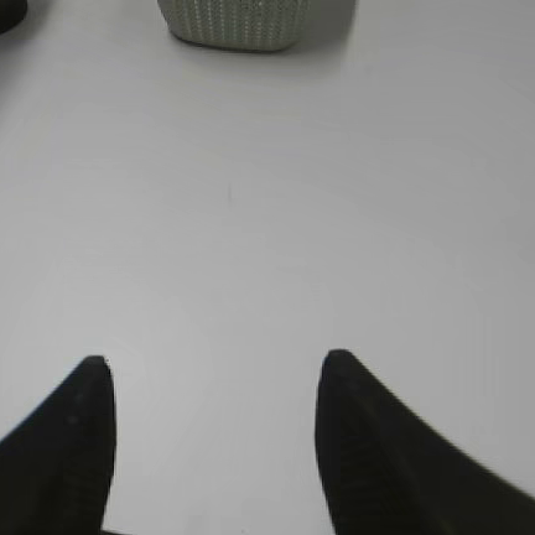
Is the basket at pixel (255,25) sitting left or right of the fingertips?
right

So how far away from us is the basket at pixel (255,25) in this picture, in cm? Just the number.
48.6

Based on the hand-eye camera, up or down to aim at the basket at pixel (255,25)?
up

